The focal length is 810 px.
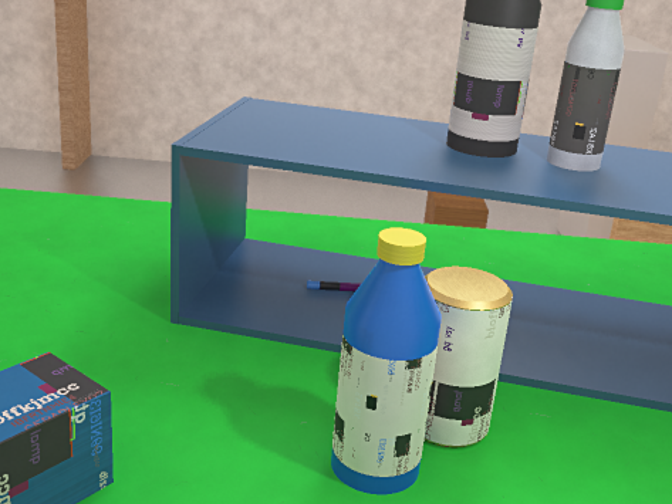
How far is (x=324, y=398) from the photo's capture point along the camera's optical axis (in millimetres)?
657

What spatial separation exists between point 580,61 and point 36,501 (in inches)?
20.69

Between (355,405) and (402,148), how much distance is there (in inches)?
10.86

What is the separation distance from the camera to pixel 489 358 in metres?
0.581

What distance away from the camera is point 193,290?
0.774 meters

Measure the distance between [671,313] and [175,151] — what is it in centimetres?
52.2

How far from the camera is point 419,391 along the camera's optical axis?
1.746ft

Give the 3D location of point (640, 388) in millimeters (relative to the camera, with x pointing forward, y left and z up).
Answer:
(694, -258, -116)

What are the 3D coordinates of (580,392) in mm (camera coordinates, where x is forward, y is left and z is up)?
(689, -206, -118)

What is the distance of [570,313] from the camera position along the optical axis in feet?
2.672

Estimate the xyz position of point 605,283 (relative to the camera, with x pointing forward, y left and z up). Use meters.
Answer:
(0.907, -0.301, -0.035)

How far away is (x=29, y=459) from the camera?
0.482m

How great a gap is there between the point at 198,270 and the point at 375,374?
0.307m

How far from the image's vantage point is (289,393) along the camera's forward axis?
2.159ft

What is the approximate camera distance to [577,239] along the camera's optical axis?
1.024 metres

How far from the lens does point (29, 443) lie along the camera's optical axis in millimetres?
478
